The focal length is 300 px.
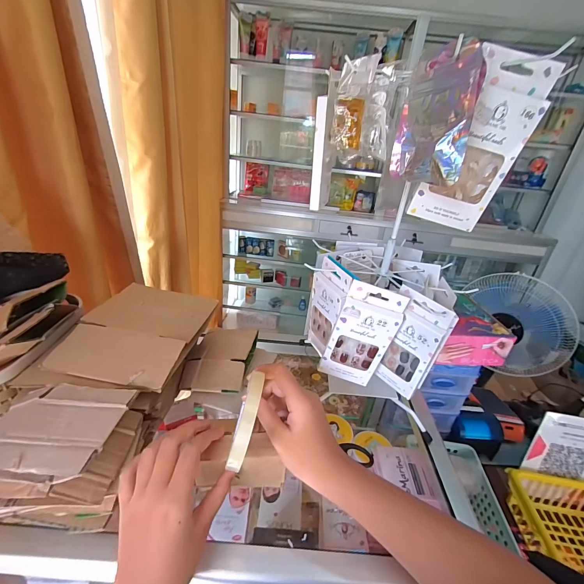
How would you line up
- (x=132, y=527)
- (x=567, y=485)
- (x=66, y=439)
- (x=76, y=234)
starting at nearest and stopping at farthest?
(x=132, y=527) → (x=66, y=439) → (x=567, y=485) → (x=76, y=234)

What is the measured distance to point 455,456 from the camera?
62.8cm

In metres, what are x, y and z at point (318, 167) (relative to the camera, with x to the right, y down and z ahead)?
(0.031, -0.144, 0.351)

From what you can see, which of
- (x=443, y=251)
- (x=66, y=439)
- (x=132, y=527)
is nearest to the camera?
(x=132, y=527)

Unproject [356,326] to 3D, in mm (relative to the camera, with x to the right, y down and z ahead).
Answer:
(77, 42, 366)

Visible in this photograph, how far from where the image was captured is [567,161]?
67.62 inches

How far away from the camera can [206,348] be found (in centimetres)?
51.8

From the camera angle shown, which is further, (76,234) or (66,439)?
(76,234)

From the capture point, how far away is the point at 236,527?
504 mm

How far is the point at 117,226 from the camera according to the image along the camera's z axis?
877 millimetres

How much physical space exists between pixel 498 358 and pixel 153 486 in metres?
0.588

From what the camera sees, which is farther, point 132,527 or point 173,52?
point 173,52

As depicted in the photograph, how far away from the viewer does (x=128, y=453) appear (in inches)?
13.31

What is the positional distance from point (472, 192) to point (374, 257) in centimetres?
18.9

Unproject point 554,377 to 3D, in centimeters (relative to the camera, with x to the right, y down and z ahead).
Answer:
(167.5, 54.3, 194.1)

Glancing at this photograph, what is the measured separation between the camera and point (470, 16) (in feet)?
4.658

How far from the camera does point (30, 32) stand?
54.7 centimetres

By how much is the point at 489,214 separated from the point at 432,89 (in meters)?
2.237

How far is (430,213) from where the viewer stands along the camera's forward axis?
31.3cm

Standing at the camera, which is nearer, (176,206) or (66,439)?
(66,439)

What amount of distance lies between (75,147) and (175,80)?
20.35 inches

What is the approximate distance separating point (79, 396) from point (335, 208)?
65.10 inches

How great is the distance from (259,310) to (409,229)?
107.8cm
